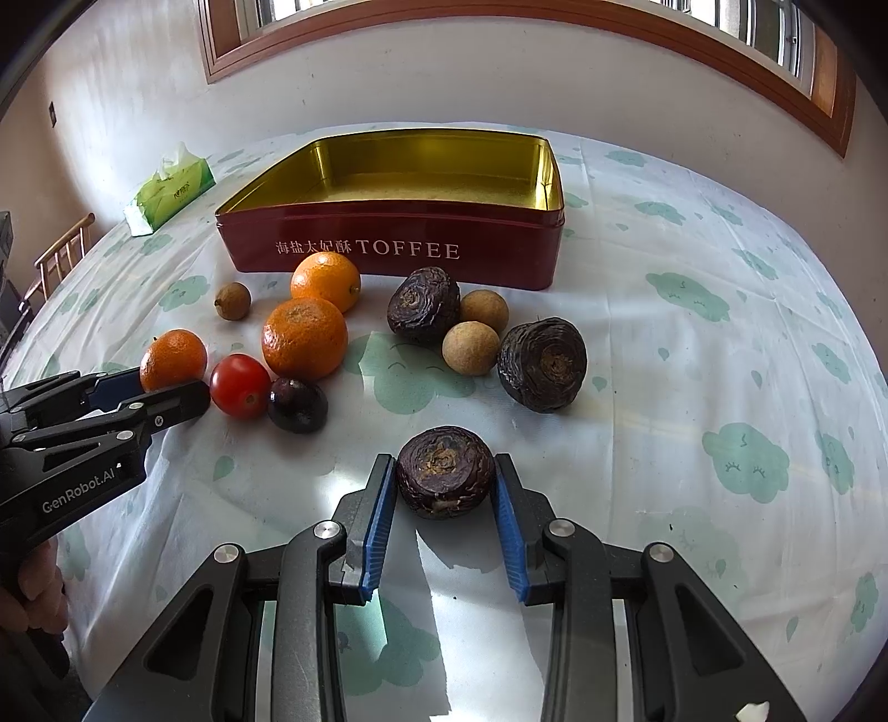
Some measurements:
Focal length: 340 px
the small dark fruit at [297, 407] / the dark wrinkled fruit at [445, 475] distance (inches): 3
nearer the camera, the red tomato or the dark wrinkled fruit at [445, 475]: dark wrinkled fruit
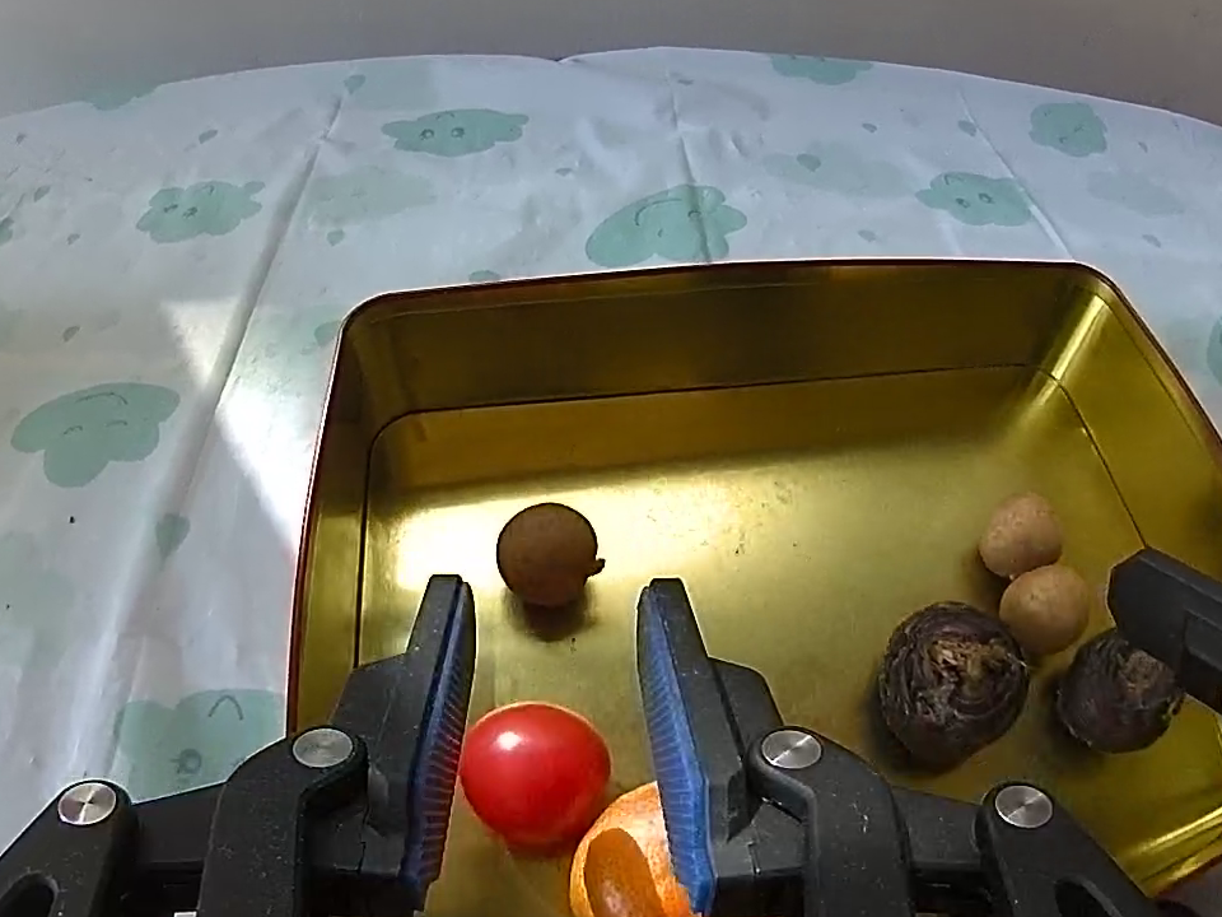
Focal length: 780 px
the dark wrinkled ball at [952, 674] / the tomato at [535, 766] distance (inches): 4
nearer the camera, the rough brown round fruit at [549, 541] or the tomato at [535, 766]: tomato
